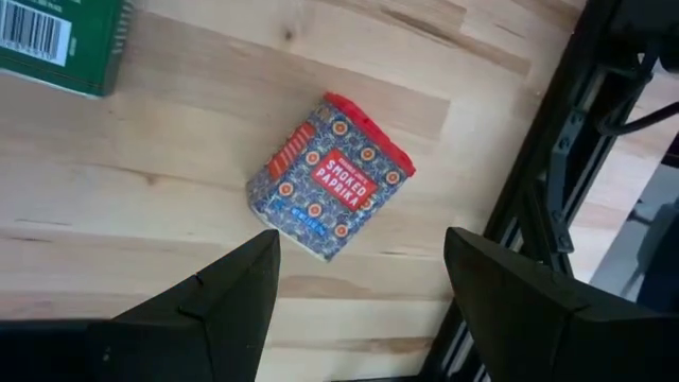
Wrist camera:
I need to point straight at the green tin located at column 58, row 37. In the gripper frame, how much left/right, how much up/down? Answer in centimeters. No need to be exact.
left: 13, up: 6

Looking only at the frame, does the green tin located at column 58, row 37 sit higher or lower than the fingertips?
higher

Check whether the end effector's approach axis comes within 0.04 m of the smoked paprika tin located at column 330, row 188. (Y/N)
Y

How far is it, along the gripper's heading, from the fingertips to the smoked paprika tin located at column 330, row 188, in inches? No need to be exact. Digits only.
4

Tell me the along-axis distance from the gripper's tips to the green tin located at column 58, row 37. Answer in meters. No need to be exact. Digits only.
0.06

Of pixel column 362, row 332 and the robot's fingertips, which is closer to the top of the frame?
the robot's fingertips

